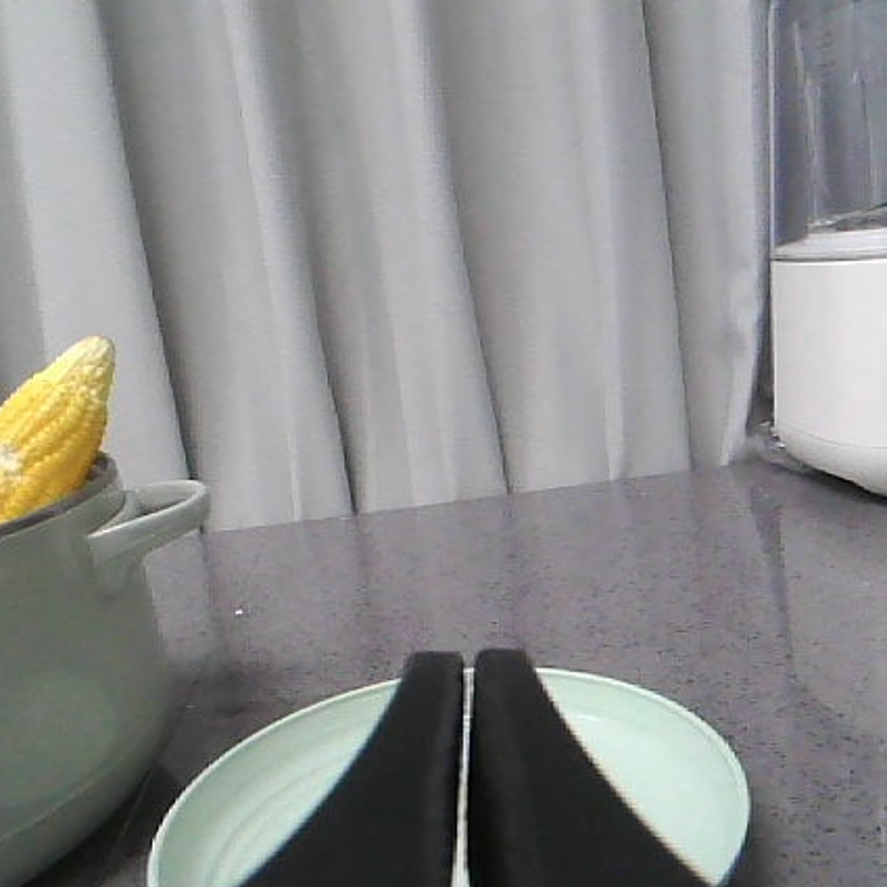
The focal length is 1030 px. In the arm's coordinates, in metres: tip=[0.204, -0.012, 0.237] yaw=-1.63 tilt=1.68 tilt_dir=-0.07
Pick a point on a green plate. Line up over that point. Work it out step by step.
Green plate: at (679, 775)
Going straight down, the gripper lands: below the picture
Error right in the picture ≈ 0.065 m
Error up in the picture ≈ 0.215 m
Picture right, in the arm's axes = (cos(yaw), sin(yaw)) = (cos(-1.63), sin(-1.63)) = (-0.059, -0.998)
Picture up, in the arm's axes = (-sin(yaw), cos(yaw)) = (0.998, -0.059)
Move = error right * picture right + error up * picture up = 0.065 * (-0.059, -0.998) + 0.215 * (0.998, -0.059) = (0.211, -0.078) m
Target = tip + move = (0.204, -0.012) + (0.211, -0.078) = (0.415, -0.090) m
Distance to move = sqrt(0.211^2 + (-0.078)^2) = 0.225 m
Lined up to begin with (within 0.02 m)? 0.225 >= 0.02, so no
